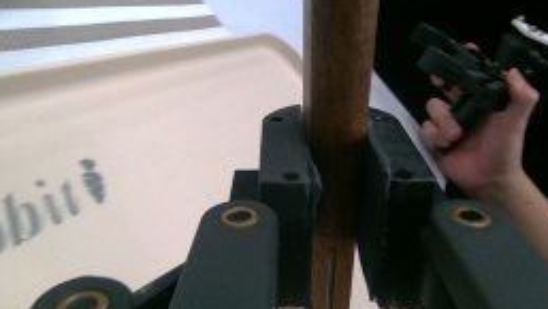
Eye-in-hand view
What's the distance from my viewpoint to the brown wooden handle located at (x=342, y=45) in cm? 8 cm
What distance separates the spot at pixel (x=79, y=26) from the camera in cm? 24 cm
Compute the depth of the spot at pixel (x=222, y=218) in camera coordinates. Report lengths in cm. 7 cm
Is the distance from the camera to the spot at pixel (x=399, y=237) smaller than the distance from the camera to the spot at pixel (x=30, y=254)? yes
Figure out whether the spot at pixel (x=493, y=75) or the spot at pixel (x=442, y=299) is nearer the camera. the spot at pixel (x=442, y=299)
